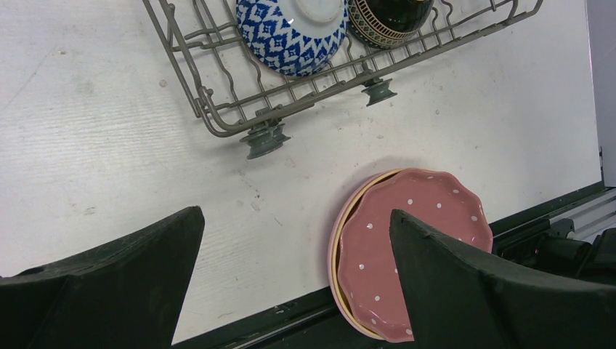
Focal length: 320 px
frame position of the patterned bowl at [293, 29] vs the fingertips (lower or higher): higher
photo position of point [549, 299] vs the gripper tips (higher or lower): lower
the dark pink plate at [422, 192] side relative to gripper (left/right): right
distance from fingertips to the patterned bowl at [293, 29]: 8 in
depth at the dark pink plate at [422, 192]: 14 in
